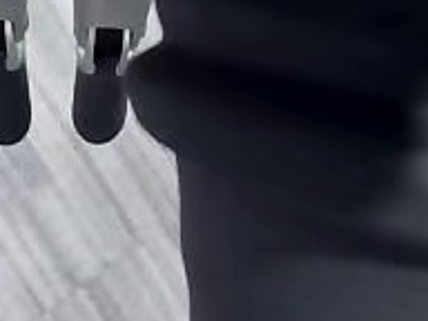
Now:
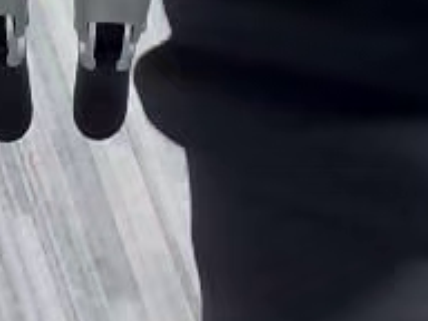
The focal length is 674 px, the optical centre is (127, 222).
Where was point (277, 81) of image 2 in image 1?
on the gripper
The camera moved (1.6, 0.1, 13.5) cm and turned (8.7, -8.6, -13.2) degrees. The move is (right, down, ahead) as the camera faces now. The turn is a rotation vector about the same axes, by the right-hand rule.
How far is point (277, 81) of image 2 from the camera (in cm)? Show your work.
Match in image 1: it moves with the camera, so can't triangulate
Depth ≈ 5.6 cm
